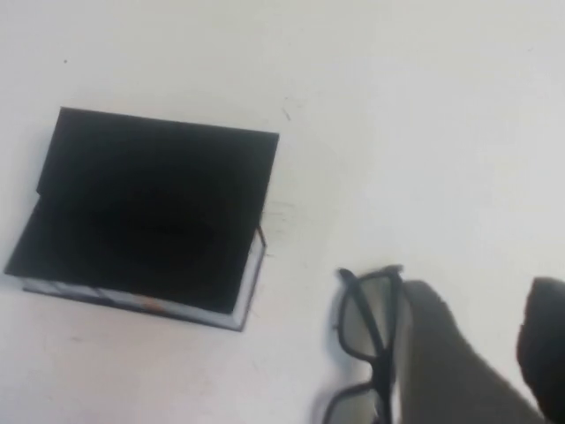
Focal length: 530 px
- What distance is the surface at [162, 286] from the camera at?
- 354 millimeters.
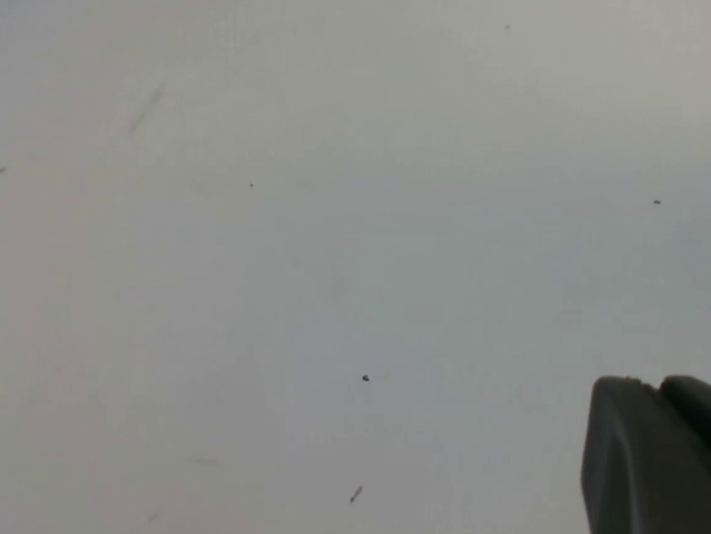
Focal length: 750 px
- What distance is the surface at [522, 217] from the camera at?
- 332 millimeters.
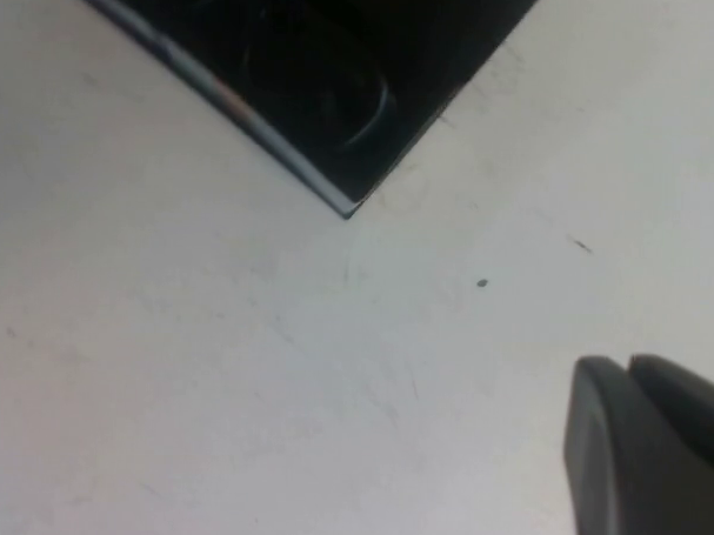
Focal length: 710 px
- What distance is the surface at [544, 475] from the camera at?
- 311 millimeters.
